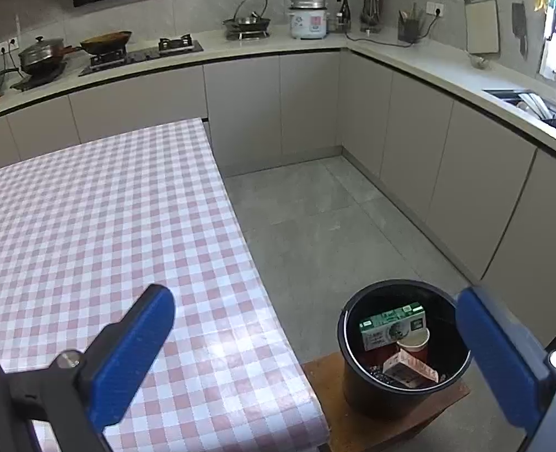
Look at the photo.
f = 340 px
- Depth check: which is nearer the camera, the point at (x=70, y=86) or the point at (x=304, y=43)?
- the point at (x=70, y=86)
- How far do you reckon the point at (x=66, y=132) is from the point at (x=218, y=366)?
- approx 1.82 m
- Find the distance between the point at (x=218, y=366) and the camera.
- 0.29 m.
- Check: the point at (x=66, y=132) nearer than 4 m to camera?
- Yes.
